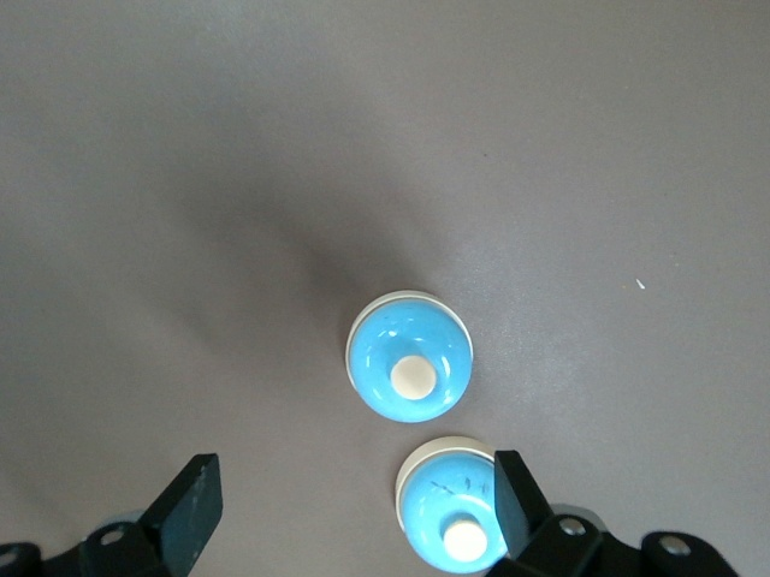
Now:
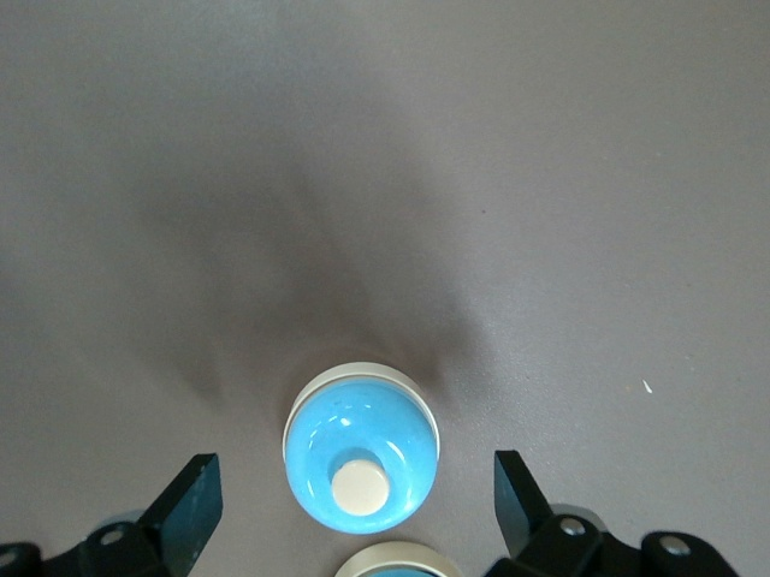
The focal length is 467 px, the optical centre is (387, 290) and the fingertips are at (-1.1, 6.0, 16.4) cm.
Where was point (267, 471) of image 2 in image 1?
[337, 389]
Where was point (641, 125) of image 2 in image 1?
[609, 65]
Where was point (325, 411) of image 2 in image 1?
[376, 329]
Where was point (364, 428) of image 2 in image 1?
[409, 334]
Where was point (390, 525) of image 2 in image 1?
[441, 411]
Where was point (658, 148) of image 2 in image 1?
[626, 82]
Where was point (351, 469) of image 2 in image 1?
[405, 363]
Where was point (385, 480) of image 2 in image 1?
[432, 368]
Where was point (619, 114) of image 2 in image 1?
[588, 59]
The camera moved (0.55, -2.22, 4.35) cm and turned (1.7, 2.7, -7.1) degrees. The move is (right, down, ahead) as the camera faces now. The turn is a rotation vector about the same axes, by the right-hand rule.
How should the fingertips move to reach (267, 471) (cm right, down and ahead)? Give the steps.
Same point in image 1: (337, 389)
Lens distortion: small
Corrected for the turn = (337, 389) rotated by (-1.7, -2.7, 7.1) degrees = (301, 396)
Parallax in y = 396 − 471 = -75 px
Pixels from centre = 396 − 290 = 106 px
Depth = (focal length × move down − pixels from centre × move ahead) / parallax = (467 × (-2.22) − 106 × 4.35) / (-75) = (-1036.74 − 461.1) / (-75) = -1497.84 / (-75) = 20.0 cm
Right of the camera = (x − centre x) × depth / focal length = (267 − 387) × 20.0 / 467 = -5.1 cm
Down from the camera = (y − centre y) × depth / focal length = (471 − 290) × 20.0 / 467 = 7.8 cm
From the fingertips = (right, down, depth) − fingertips = (-5.1, 7.8, 20.0) − (-1.1, 6.0, 16.4) = (-4.0, 1.8, 3.6) cm
Would the fingertips close on that exact spot? no
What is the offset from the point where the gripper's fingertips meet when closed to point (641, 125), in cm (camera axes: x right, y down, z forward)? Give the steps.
Same point in image 1: (609, 65)
Lens distortion: small
Corrected for the turn = (609, 65) rotated by (-1.7, -2.7, 7.1) degrees = (604, 113)
Parallax in x = 604 − 641 = -37 px
Pixels from centre = 604 − 387 = 217 px
Depth = (focal length × move right − pixels from centre × move ahead) / parallax = (467 × 0.55 − 217 × 4.35) / (-37) = (256.85 − 943.95) / (-37) = -687.1 / (-37) = 18.6 cm
Right of the camera = (x − centre x) × depth / focal length = (641 − 387) × 18.6 / 467 = 10.1 cm
Down from the camera = (y − centre y) × depth / focal length = (125 − 290) × 18.6 / 467 = -6.6 cm
From the fingertips = (right, down, depth) − fingertips = (10.1, -6.6, 18.6) − (-1.1, 6.0, 16.4) = (11.2, -12.6, 2.2) cm
Would the fingertips close on that exact spot? no
